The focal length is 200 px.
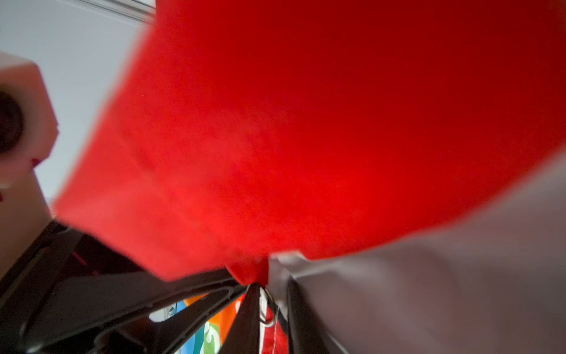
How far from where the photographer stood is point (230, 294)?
0.344 feet

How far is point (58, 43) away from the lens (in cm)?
45.2

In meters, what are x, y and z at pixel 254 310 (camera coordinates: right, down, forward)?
(-0.007, 0.042, 0.068)

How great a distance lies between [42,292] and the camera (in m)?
0.064

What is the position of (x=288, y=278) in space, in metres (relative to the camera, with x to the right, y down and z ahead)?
(0.005, 0.039, 0.083)

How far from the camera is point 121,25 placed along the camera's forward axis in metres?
0.491

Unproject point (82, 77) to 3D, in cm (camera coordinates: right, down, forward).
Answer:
(-47.1, -23.0, 48.1)

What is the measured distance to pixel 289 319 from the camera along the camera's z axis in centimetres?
6.7

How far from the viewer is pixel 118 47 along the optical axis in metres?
0.500

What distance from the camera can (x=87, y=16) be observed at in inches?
18.10

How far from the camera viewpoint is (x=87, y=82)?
48.7 centimetres

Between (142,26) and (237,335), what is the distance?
0.695 metres

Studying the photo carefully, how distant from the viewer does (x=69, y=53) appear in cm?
46.2
